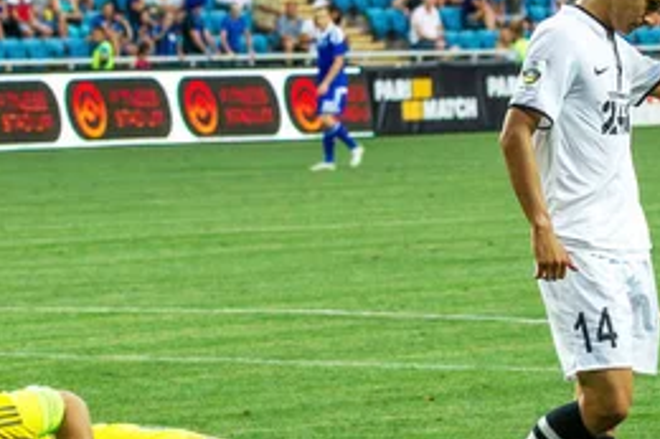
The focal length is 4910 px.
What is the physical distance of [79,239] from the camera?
4315 cm

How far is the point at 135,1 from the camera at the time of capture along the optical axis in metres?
78.5

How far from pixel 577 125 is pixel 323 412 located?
7479 millimetres

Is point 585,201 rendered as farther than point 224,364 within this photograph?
No

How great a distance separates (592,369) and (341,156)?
52365 millimetres

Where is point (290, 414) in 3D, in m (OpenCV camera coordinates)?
(-0.19, 0.94, 23.52)

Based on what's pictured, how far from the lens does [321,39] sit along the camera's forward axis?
216ft

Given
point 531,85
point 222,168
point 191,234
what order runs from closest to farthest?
point 531,85 → point 191,234 → point 222,168

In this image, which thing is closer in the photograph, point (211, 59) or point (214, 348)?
point (214, 348)

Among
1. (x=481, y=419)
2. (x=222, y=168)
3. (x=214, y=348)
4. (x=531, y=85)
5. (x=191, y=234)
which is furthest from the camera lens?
(x=222, y=168)

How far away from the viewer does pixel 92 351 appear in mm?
28447

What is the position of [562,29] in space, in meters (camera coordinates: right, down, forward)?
(0.77, -0.63, 16.37)

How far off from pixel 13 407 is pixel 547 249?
7.42 feet

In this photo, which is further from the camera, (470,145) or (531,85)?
(470,145)

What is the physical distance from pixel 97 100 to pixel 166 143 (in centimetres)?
164

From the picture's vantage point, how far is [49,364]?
89.9ft

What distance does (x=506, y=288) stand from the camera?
3463 centimetres

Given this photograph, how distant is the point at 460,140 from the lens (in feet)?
250

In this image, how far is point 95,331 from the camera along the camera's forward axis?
99.8ft

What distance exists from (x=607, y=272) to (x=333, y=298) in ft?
57.7

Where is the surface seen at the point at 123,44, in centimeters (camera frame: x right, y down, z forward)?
(-322, -273, 7656)

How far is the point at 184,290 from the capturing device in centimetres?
3488

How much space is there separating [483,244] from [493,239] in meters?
0.88
